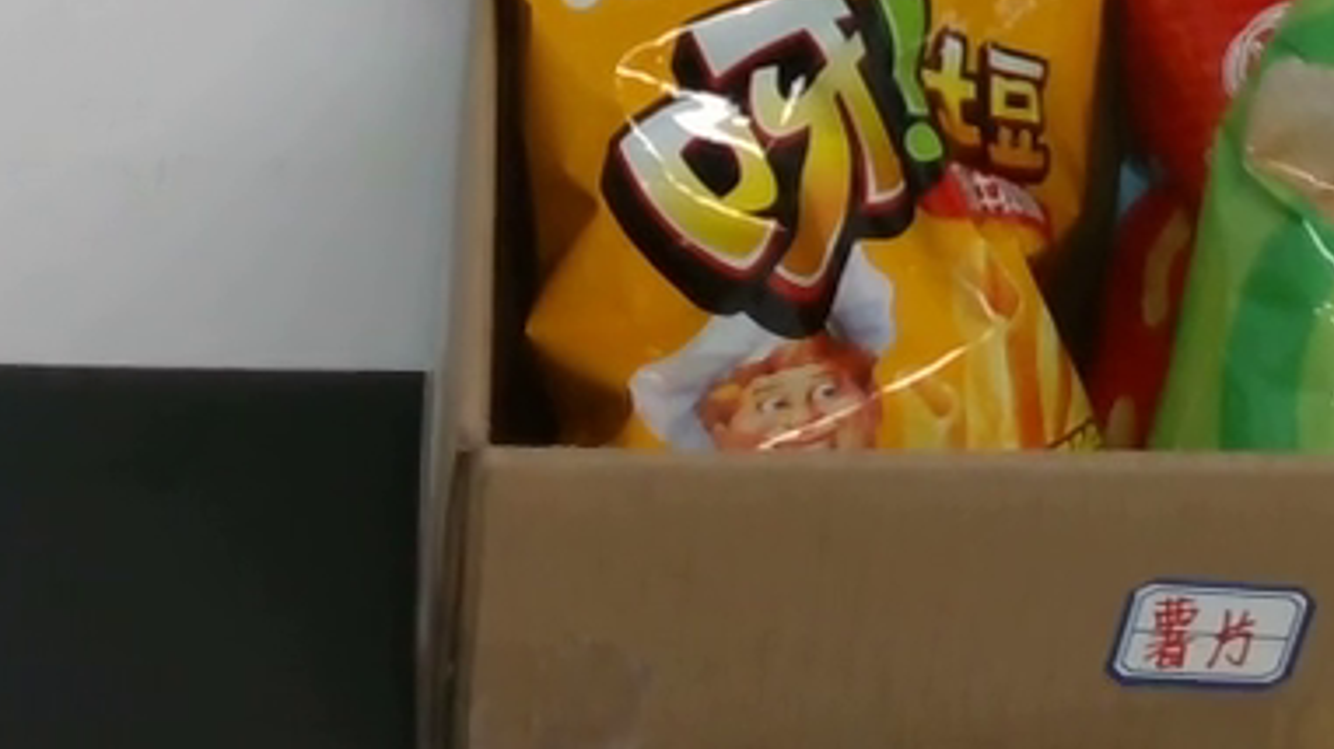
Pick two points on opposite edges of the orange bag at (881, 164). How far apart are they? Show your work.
Real span ≈ 14.6 cm
Opposite edges: (531, 152), (1087, 172)
Apparent span = √((1087 − 531)² + (172 − 152)²) = 556 px
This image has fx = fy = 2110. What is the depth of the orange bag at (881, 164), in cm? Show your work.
Distance from the camera = focal length × real span / apparent span = 2110 × 14.6 / 556 = 55.4 cm
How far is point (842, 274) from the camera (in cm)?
49.6
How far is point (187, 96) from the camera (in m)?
0.593
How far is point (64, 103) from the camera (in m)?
0.590
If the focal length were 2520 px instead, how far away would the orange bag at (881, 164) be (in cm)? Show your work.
Distance from the camera = focal length × real span / apparent span = 2520 × 14.6 / 556 = 66.2 cm
